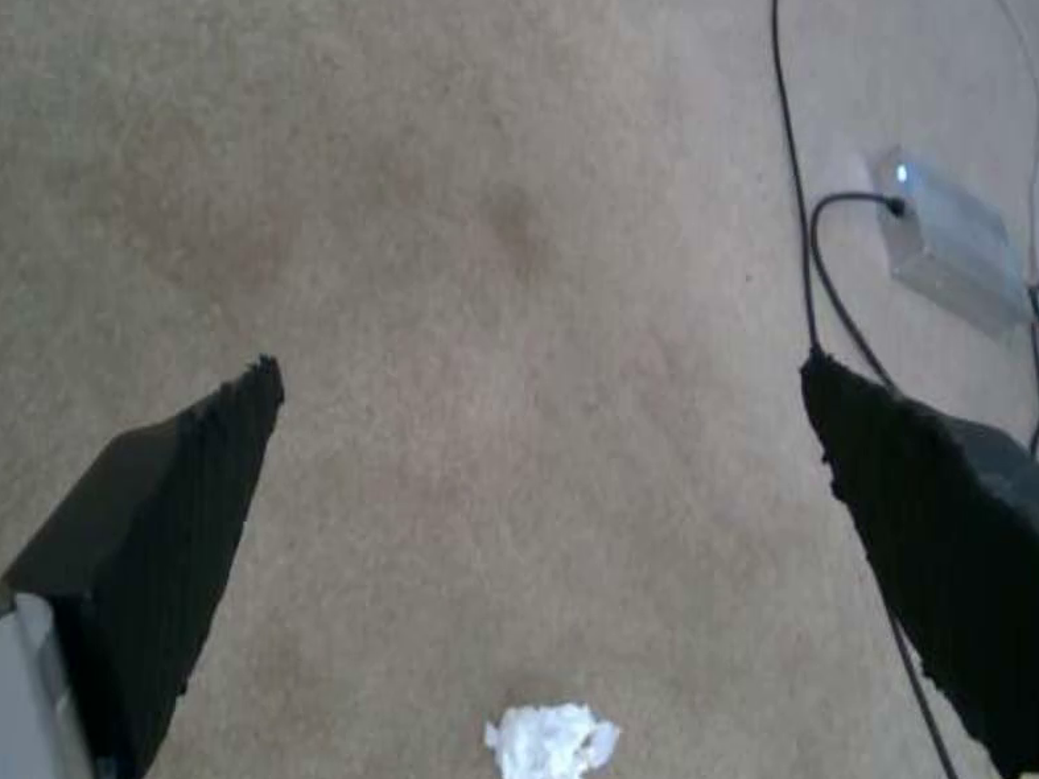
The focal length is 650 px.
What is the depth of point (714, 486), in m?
0.547
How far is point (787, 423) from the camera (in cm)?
62.0
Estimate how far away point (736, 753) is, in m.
0.478
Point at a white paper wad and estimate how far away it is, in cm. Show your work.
Pixel: (552, 750)
Opposite edges: (491, 752), (613, 752)
Size in the image = 613 - 491 = 122 px
Physical size ≈ 7.2 cm
Distance from the camera = focal length · physical size / size in the image = 650 · 7.2 / 122 = 38.4 cm
